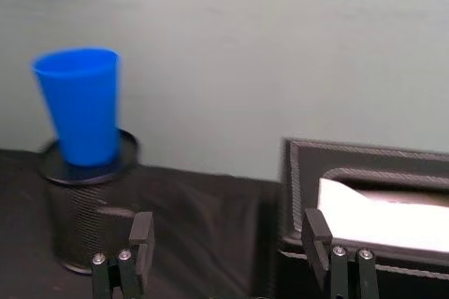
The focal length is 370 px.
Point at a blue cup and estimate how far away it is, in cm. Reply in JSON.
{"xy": [76, 78], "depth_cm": 25.0}
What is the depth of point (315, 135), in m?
0.731
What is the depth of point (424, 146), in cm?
70.5
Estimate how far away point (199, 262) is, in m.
0.321
